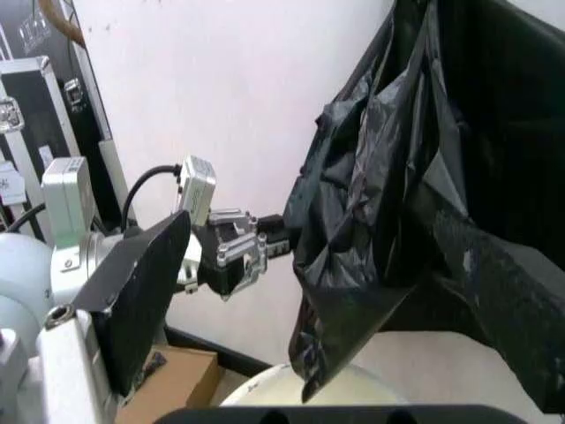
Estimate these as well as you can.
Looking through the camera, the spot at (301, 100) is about 45.1 cm away.
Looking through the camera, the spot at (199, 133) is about 59.0 cm away.
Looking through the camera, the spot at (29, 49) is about 145.4 cm away.
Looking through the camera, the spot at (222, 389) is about 73.2 cm away.
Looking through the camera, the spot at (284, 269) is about 57.2 cm away.
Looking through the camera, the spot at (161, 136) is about 65.5 cm away.
